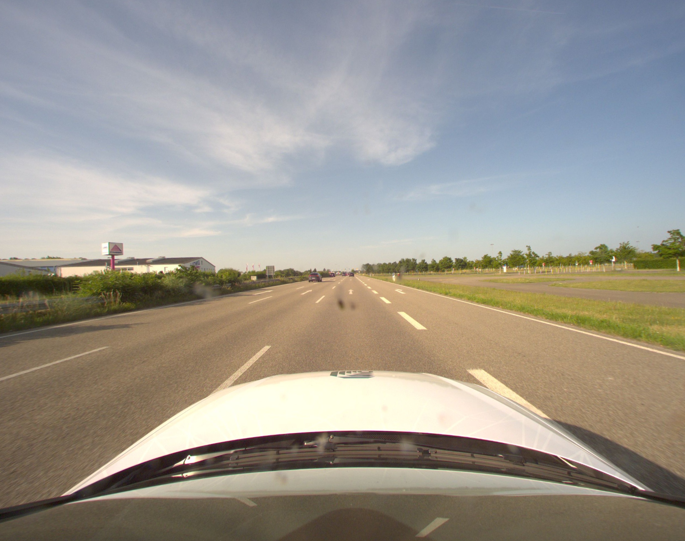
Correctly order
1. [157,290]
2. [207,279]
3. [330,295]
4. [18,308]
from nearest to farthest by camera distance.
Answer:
[18,308] → [157,290] → [330,295] → [207,279]

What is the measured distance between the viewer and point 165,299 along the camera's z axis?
548 inches

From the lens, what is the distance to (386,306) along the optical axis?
11.4 meters

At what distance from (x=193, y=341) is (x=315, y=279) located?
36.2 metres

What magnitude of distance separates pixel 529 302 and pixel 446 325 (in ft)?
23.4

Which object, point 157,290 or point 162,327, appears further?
point 157,290

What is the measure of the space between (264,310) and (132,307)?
5.73 meters

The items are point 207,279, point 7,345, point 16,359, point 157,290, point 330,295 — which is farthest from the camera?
point 207,279

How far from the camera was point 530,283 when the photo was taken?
107ft

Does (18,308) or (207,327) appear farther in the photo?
(18,308)

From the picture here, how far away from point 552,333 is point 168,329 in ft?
32.6

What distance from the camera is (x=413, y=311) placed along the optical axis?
984 centimetres

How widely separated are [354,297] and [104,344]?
1175cm

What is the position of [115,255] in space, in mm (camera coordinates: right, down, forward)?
(-40084, -2531, 47253)

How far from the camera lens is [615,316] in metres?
8.18

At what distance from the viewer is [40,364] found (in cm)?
467

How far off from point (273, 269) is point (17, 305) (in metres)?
66.3

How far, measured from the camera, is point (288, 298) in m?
15.8

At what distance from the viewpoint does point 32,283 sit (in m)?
27.3

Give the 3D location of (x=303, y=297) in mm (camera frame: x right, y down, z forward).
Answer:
(-2444, 1670, 16662)

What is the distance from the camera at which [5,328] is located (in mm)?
7510

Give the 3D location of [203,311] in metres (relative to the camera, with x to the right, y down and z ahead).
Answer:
(-5.77, 1.67, 11.04)
